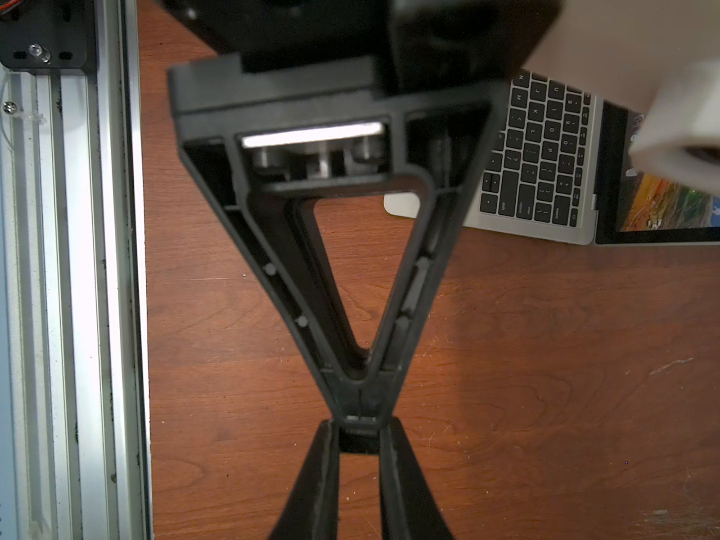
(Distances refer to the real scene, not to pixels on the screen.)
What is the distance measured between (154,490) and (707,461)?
1.887 ft

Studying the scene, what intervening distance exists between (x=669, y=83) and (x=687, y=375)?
415 mm

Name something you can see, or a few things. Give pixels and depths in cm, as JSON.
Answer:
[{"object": "wireless mouse receiver", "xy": [357, 443], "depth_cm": 9.1}]

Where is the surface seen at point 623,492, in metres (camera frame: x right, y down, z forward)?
(0.283, 0.222, 0.324)

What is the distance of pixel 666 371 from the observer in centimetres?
32.3

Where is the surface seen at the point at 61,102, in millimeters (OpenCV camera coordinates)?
(-259, -136, 263)

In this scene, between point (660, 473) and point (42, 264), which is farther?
point (660, 473)

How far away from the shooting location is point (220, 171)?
7.0cm

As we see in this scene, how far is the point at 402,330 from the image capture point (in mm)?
81

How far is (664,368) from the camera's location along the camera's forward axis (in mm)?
322

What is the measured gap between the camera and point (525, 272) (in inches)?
11.91

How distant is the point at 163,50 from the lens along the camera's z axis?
0.880 ft

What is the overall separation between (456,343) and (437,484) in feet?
0.440

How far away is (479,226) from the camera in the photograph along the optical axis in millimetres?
291

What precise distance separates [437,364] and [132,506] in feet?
1.007

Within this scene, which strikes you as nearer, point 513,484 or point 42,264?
point 42,264

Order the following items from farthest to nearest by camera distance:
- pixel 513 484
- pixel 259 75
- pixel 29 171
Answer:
1. pixel 513 484
2. pixel 29 171
3. pixel 259 75

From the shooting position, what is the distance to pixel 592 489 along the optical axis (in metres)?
0.320
